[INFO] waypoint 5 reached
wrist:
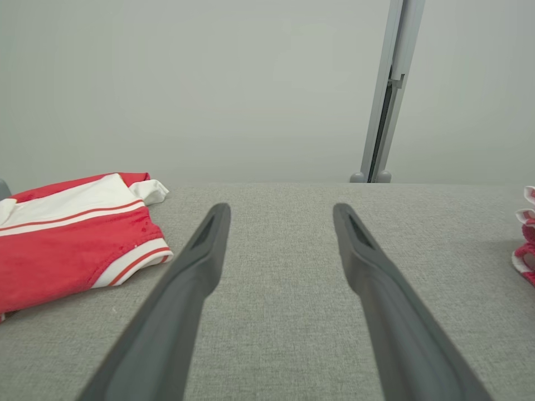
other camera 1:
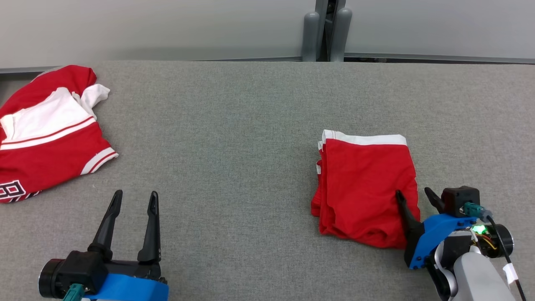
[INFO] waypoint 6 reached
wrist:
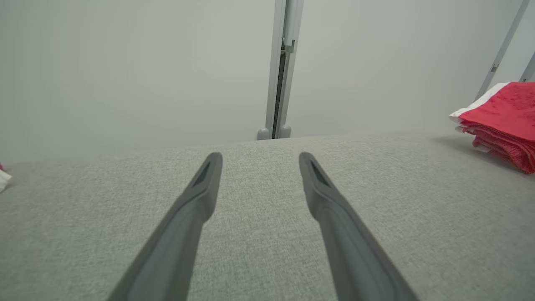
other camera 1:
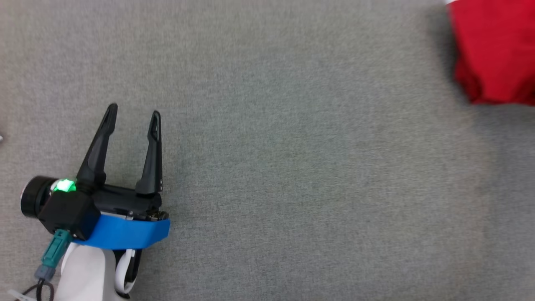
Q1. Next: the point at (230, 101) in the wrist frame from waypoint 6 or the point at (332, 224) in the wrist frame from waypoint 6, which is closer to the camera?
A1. point at (332, 224) in the wrist frame from waypoint 6

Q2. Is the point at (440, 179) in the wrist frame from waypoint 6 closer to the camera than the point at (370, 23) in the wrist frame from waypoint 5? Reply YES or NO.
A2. YES

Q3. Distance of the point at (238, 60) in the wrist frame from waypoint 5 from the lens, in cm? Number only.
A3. 61.4

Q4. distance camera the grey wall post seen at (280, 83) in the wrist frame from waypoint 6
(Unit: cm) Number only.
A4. 64.0

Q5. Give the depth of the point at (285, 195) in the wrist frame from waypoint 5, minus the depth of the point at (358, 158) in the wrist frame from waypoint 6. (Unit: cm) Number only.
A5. 11.3

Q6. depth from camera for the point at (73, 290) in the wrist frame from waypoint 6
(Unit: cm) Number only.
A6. 11.5

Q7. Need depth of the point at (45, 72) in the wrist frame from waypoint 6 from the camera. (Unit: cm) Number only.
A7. 41.7

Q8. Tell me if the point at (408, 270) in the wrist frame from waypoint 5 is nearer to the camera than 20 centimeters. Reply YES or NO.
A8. NO

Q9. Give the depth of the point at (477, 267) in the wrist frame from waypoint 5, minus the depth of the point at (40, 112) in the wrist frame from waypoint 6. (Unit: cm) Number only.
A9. -19.9

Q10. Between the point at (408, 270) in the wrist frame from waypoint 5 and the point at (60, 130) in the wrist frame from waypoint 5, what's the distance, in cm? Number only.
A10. 80.5

